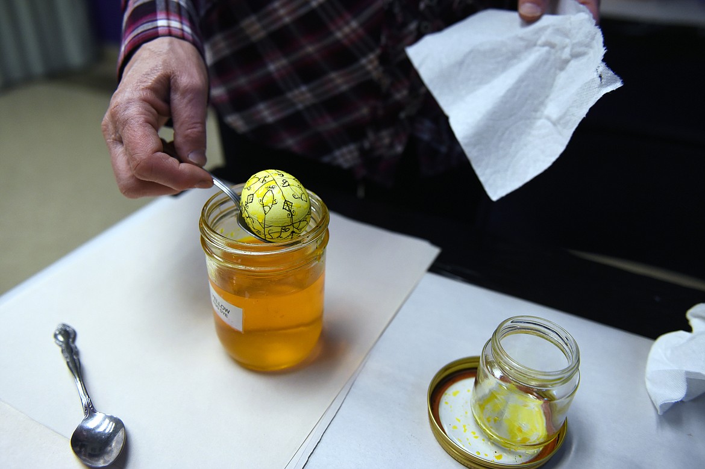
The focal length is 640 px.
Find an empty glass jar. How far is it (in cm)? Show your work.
Location: (525, 382)
Endpoints: (508, 447), (542, 319)
Size in the image = √((542 − 508)² + (447 − 319)²) = 132 px
Real size ≈ 8.5 cm
Depth = focal length × real size ÷ size in the image = 640 × 8.5 ÷ 132 = 41.2 cm
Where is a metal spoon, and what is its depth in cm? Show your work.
Location: (94, 424)
Endpoints: (61, 324), (107, 465)
Size in the image = √((107 − 61)² + (465 − 324)²) = 148 px
Real size ≈ 9.4 cm
Depth = focal length × real size ÷ size in the image = 640 × 9.4 ÷ 148 = 40.6 cm
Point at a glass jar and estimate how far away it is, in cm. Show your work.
Location: (265, 286)
Endpoints: (240, 185), (285, 368)
Size in the image = √((285 − 240)² + (368 − 185)²) = 188 px
Real size ≈ 12.7 cm
Depth = focal length × real size ÷ size in the image = 640 × 12.7 ÷ 188 = 43.2 cm
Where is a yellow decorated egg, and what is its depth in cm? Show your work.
Location: (275, 204)
Endpoints: (250, 177), (300, 233)
Size in the image = √((300 − 250)² + (233 − 177)²) = 75 px
Real size ≈ 4.9 cm
Depth = focal length × real size ÷ size in the image = 640 × 4.9 ÷ 75 = 41.8 cm
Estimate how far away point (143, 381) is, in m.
0.450
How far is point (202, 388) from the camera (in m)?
0.448
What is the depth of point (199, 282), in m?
0.545
